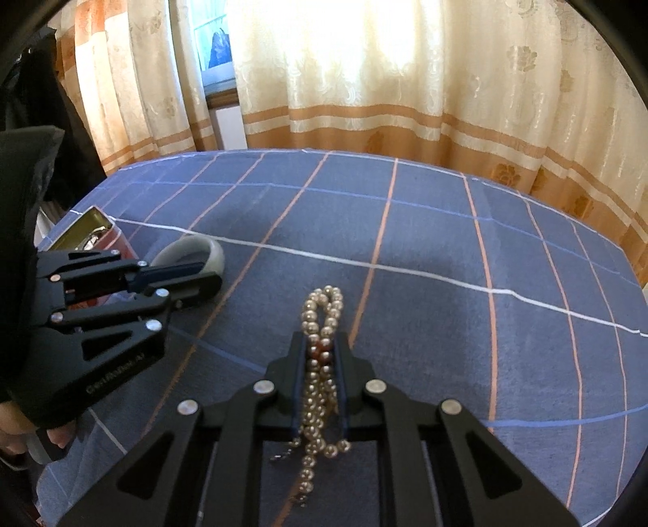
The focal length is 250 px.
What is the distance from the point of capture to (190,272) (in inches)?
5.99

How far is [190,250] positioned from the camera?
19.4 centimetres

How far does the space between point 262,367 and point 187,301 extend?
58mm

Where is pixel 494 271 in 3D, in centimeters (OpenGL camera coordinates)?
(14.1, 0.4, -15.8)

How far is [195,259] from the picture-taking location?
0.20 metres

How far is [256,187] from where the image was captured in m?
0.26

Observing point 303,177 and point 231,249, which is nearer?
point 231,249

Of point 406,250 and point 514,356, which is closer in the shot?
point 514,356

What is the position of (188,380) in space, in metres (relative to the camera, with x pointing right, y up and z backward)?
(-0.076, -0.061, -0.124)

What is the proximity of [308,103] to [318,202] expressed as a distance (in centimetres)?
45.6

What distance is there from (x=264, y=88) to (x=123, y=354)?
727 millimetres

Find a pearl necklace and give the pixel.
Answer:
(325, 307)

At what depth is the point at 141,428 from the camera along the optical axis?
0.10 meters

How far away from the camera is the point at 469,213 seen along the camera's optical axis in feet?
0.68

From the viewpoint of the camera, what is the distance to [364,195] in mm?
234

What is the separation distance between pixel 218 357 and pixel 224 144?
0.90 meters

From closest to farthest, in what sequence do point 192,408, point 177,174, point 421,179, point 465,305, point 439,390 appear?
point 192,408 → point 439,390 → point 465,305 → point 421,179 → point 177,174

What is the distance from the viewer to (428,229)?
19.4 centimetres
